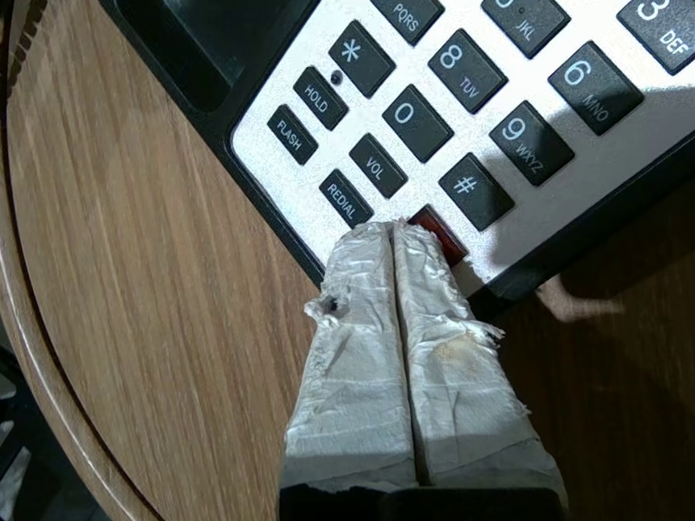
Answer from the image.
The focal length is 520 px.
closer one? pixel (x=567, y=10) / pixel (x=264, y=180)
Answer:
pixel (x=567, y=10)
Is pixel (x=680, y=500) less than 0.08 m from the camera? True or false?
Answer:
False.
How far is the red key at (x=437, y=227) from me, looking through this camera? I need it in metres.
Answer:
0.113
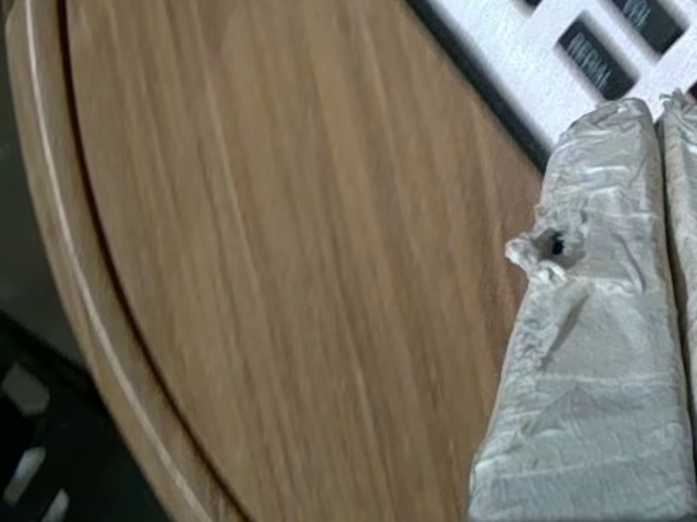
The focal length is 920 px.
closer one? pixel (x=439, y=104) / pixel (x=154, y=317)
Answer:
pixel (x=439, y=104)
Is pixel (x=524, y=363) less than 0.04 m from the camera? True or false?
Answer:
False.
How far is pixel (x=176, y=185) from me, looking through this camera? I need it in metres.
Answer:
0.261
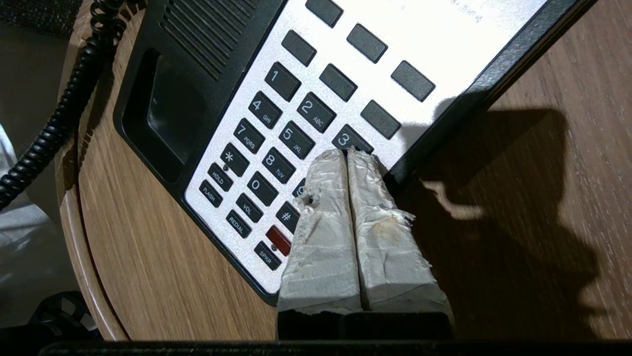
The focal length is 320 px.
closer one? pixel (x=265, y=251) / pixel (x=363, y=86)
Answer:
pixel (x=363, y=86)
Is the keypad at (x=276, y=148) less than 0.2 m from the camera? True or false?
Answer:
True.
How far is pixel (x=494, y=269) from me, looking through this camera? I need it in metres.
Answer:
0.147
